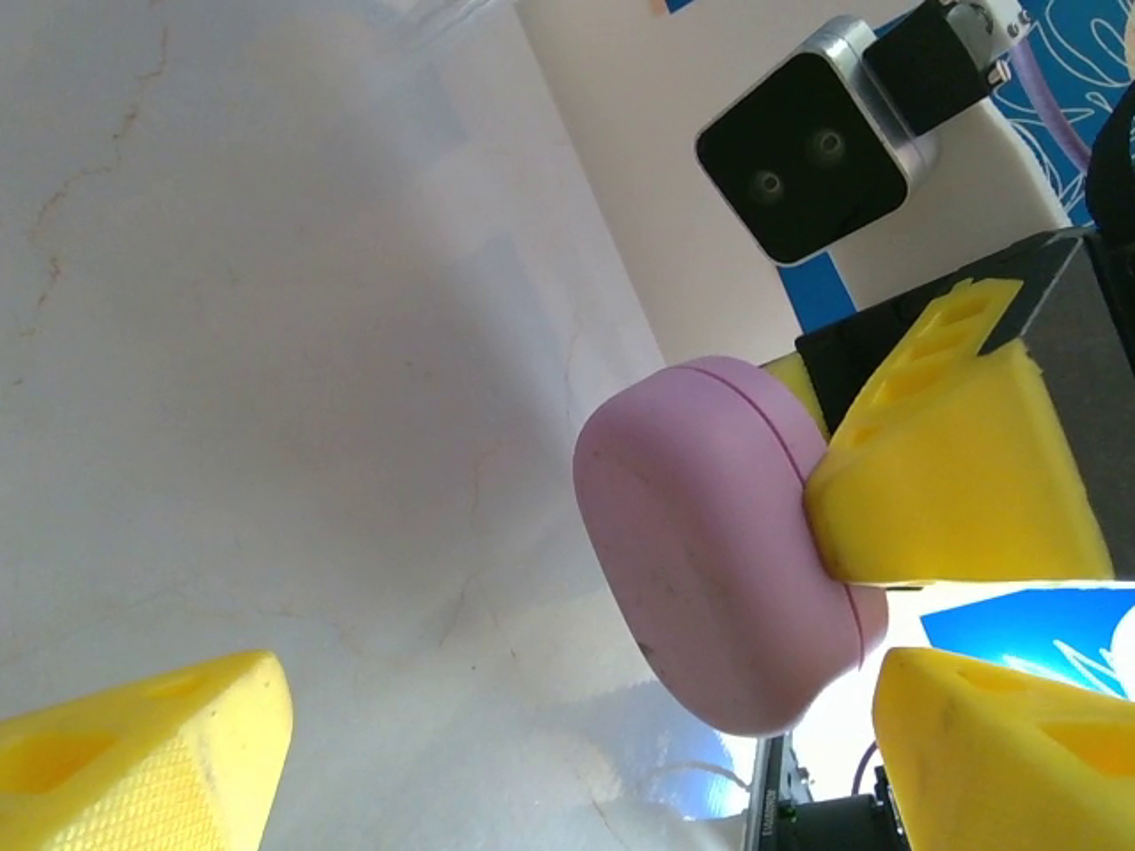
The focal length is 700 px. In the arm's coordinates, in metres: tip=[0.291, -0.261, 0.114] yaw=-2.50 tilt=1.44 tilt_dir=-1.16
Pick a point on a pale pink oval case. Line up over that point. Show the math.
Pale pink oval case: at (696, 461)
Where the gripper would land: (109, 826)
Gap right in the image ≈ -0.007 m, ignoring height (the point only appears right of the landing spot because of the viewpoint)
Gap up in the image ≈ 0.024 m
Image right, in the arm's axes = (cos(yaw), sin(yaw)) = (cos(-2.50), sin(-2.50)) = (-0.801, -0.598)
Image up, in the arm's axes = (-sin(yaw), cos(yaw)) = (0.598, -0.801)
Move = gap right * image right + gap up * image up = -0.007 * (-0.801, -0.598) + 0.024 * (0.598, -0.801) = (0.020, -0.015) m
New position = tip + move = (0.291, -0.261) + (0.020, -0.015) = (0.311, -0.276) m
Length of the move = sqrt(0.020^2 + (-0.015)^2) = 0.025 m
Already lined up (within 0.02 m)? 0.025 >= 0.02, so no
